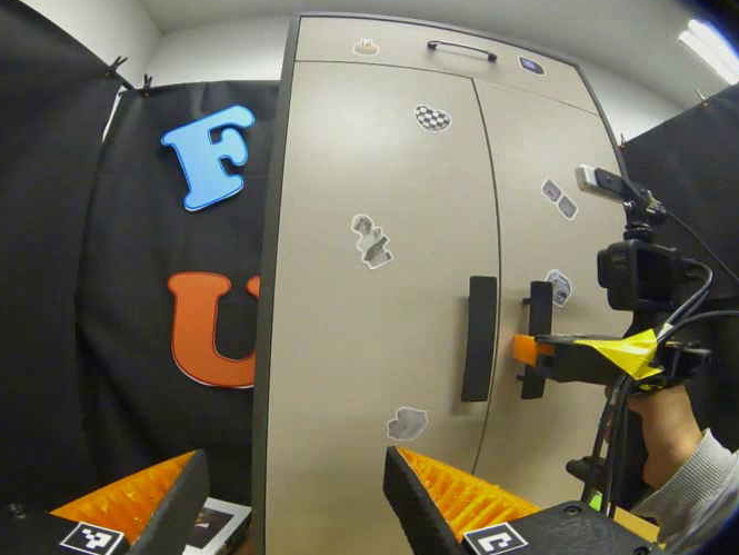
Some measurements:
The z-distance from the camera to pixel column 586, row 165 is 0.422 meters.
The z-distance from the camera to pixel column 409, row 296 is 0.367 meters.
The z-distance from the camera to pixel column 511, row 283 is 0.384 meters.
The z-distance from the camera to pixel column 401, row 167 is 0.386 meters.
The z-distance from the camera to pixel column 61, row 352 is 0.550 meters.
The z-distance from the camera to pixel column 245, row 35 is 1.114 meters.
